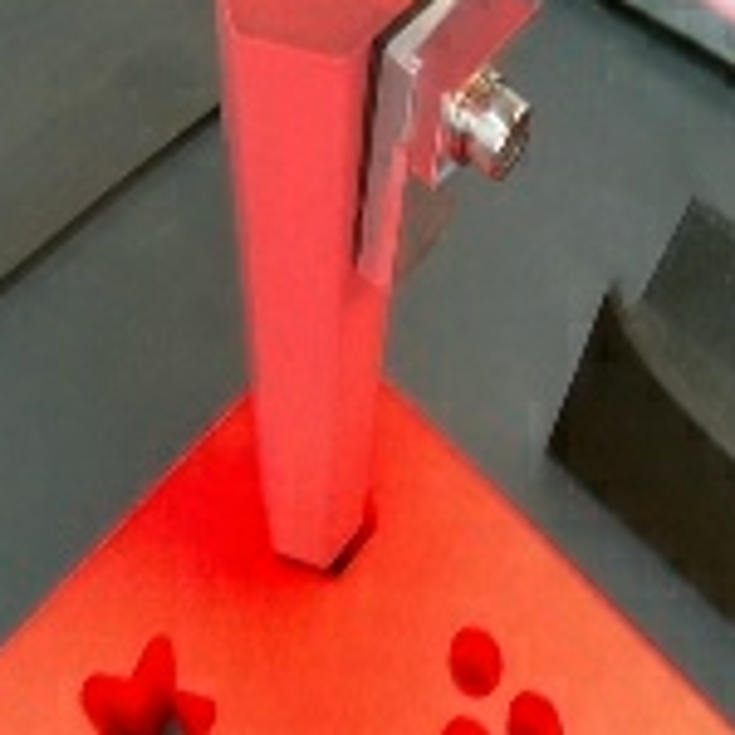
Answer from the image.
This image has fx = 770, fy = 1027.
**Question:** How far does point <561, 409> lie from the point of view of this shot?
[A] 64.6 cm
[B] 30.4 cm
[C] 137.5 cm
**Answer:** [B] 30.4 cm

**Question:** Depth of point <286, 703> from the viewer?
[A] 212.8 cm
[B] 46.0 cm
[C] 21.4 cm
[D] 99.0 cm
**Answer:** [C] 21.4 cm

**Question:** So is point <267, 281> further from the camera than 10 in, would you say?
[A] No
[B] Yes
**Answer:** [A] No

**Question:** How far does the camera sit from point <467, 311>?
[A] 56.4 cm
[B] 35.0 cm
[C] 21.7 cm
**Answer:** [B] 35.0 cm

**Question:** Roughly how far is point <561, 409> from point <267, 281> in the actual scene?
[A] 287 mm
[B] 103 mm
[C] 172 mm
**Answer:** [C] 172 mm

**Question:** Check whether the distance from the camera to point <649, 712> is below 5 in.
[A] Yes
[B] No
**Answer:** [B] No

